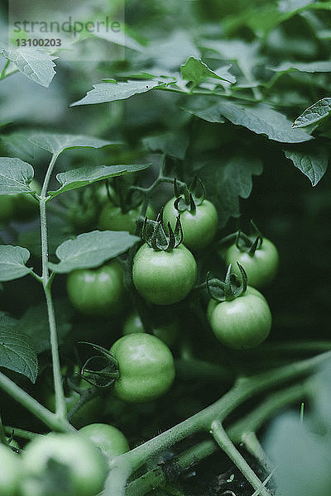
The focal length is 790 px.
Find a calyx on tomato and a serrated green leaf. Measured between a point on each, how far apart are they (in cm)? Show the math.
Calyx on tomato: pixel (160, 235), depth ≈ 40.0 cm
Serrated green leaf: pixel (93, 175), depth ≈ 40.6 cm
Offset across the image ≈ 4.7 cm
Depth offset = 40.6 - 40.0 = 0.6 cm
Distance = √(offset across the image² + depth offset²) = √(4.7² + 0.6²) = 4.7 cm
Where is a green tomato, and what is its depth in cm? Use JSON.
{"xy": [142, 368], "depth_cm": 39.8}
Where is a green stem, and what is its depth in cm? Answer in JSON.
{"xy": [50, 298], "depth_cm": 37.0}
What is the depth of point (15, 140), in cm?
49.3
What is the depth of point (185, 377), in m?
0.454
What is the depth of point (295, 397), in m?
0.447
